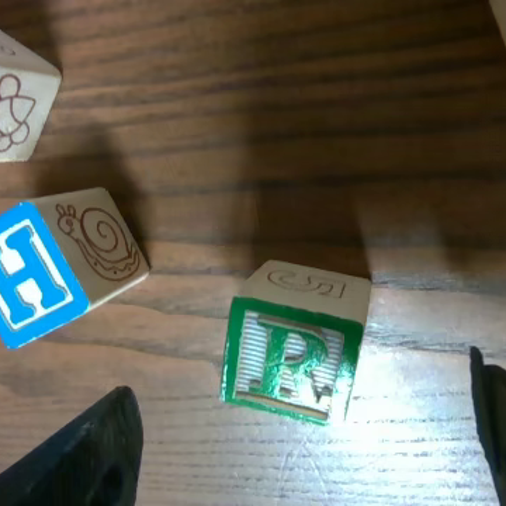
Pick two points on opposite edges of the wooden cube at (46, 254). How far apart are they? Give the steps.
True size ≈ 3.0 cm
Opposite edges: (18, 204), (81, 314)
Size in pixels = √((81 − 18)² + (314 − 204)²) = 127 px
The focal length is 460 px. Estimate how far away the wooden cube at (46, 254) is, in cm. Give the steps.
Depth = focal length × true size ÷ size in pixels = 460 × 3.0 ÷ 127 = 10.9 cm
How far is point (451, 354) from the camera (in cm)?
12.5
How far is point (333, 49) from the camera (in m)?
0.11
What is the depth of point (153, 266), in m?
0.14
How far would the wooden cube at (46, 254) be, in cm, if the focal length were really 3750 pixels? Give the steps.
Depth = focal length × true size ÷ size in pixels = 3750 × 3.0 ÷ 127 = 88.6 cm
